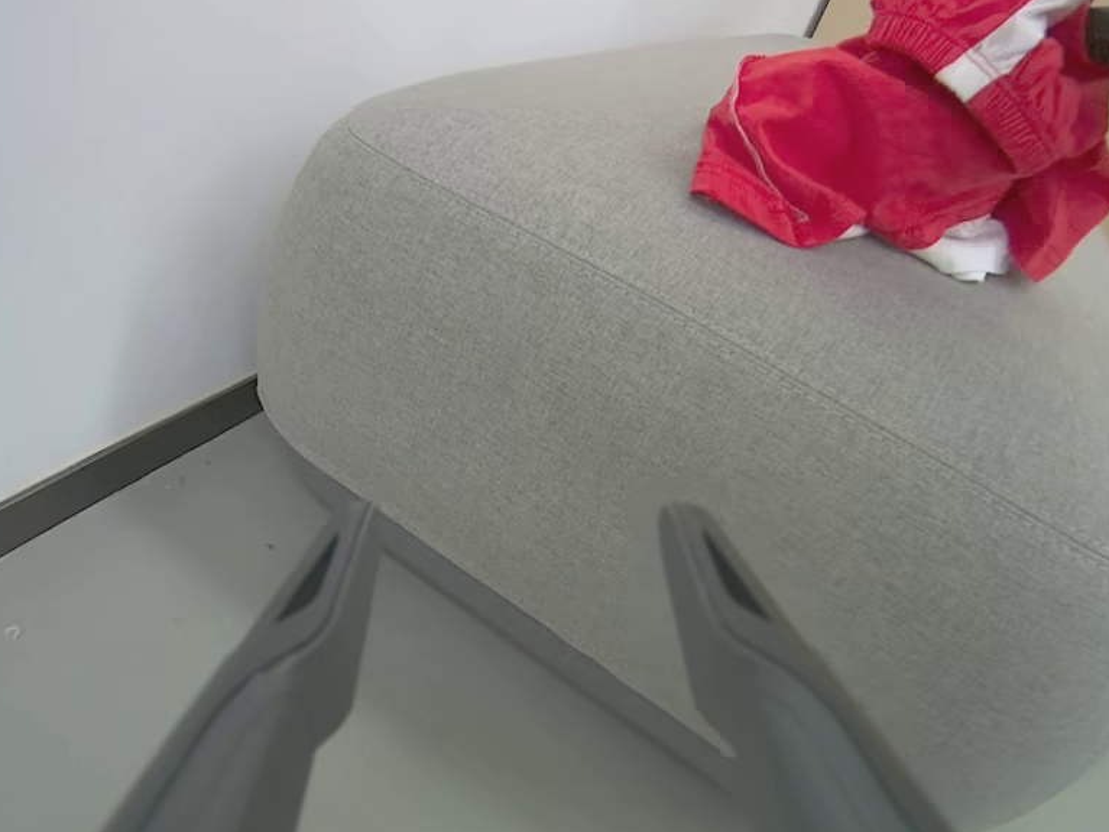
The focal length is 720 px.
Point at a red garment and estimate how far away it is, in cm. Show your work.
Pixel: (923, 128)
Opposite edges: (738, 72), (1106, 124)
Span in the image = √((1106 − 738)² + (124 − 72)²) = 372 px
Real span ≈ 17.9 cm
Depth = focal length × real span ÷ span in the image = 720 × 17.9 ÷ 372 = 34.6 cm
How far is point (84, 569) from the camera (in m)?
0.500
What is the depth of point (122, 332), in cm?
48.5
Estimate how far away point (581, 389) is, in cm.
35.9
